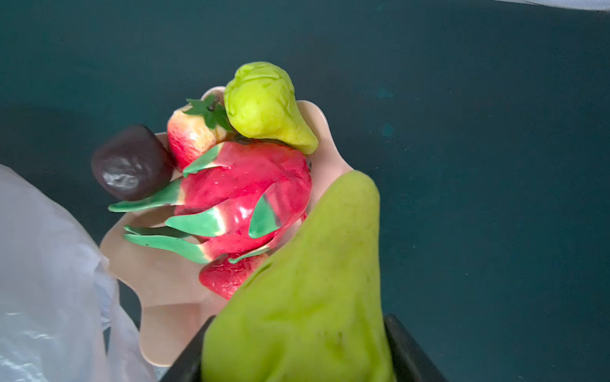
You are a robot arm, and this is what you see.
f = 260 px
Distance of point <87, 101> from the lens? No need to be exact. Somewhere near 336 mm.
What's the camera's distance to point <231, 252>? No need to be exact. Depth: 230 mm.
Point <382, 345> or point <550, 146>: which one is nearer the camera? It looks like point <382, 345> is nearer.
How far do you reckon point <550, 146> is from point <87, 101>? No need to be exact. Somewhere around 570 mm.
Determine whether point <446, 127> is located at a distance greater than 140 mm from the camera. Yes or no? yes
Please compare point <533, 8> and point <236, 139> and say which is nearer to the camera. Closer: point <236, 139>
